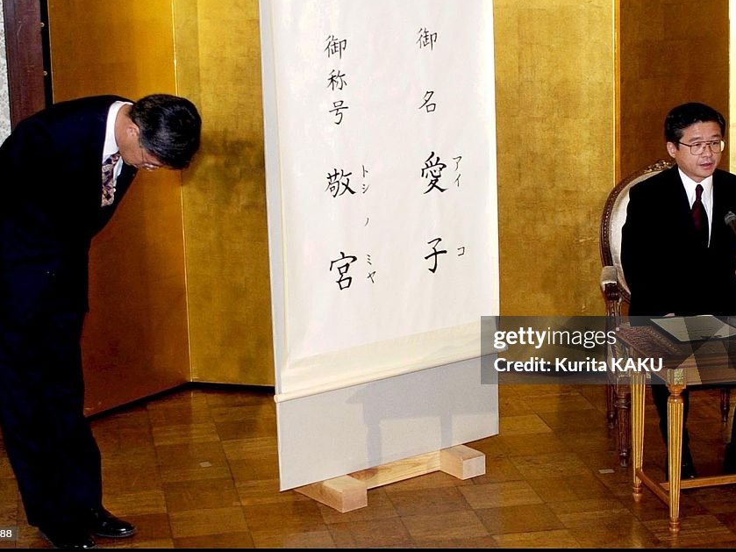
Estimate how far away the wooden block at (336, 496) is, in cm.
329.9
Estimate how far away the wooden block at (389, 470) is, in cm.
352.0
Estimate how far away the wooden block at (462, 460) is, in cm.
357.0
